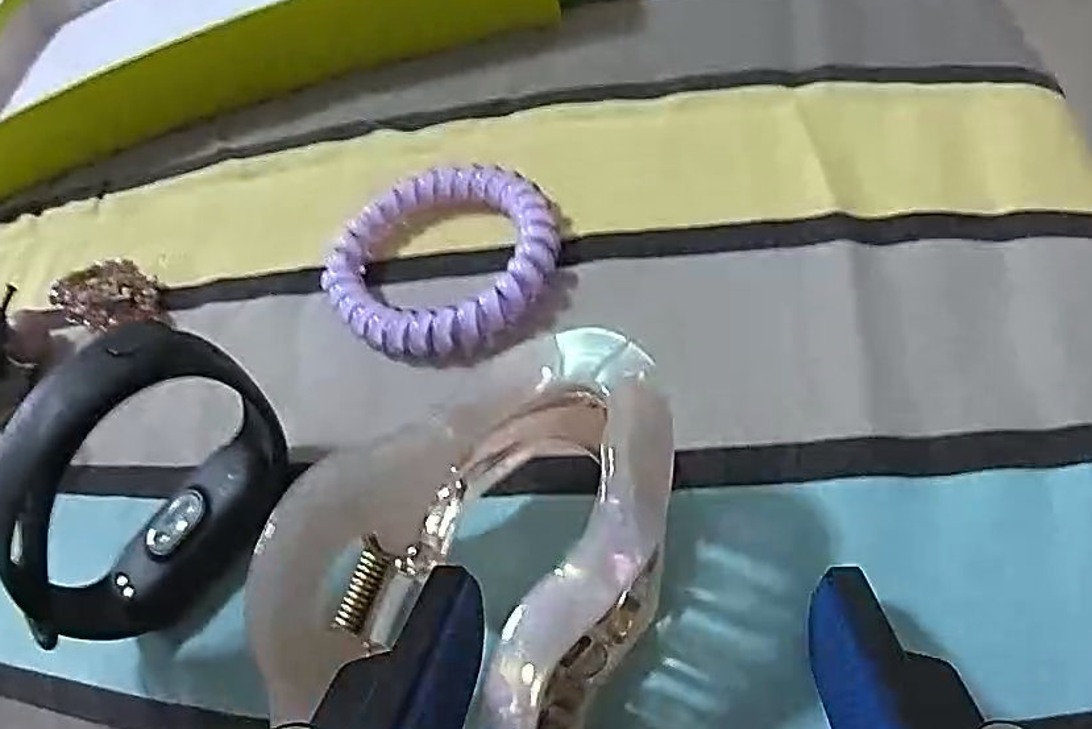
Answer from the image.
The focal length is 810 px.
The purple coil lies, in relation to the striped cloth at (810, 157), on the left side of it in the image.
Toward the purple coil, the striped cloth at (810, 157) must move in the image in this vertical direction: down.
